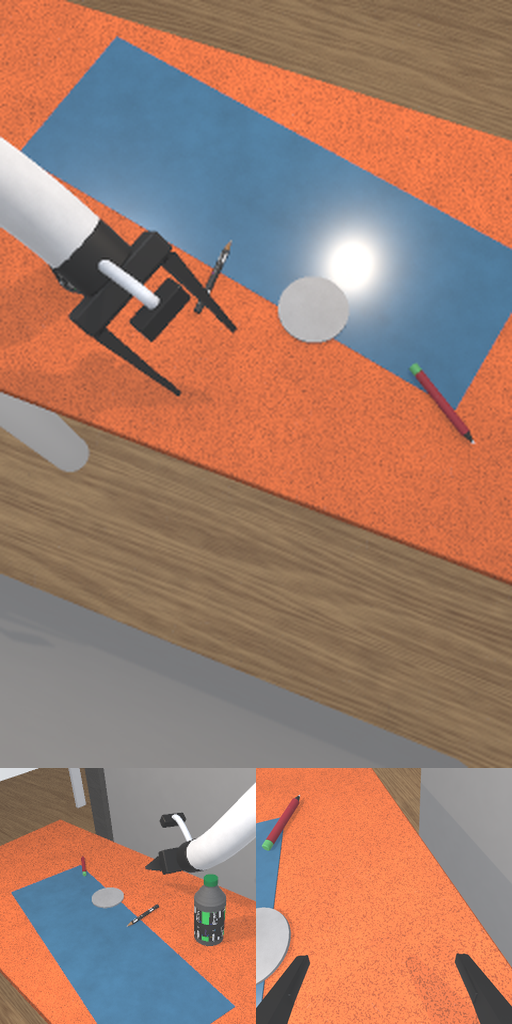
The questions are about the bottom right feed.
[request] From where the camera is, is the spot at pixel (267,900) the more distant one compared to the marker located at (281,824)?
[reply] no
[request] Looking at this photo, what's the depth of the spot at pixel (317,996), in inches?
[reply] 7.5
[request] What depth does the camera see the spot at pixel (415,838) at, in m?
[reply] 0.271
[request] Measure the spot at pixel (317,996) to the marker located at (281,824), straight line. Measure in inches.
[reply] 10.2
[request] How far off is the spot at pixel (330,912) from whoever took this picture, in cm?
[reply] 23.3
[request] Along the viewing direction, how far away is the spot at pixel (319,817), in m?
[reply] 0.319
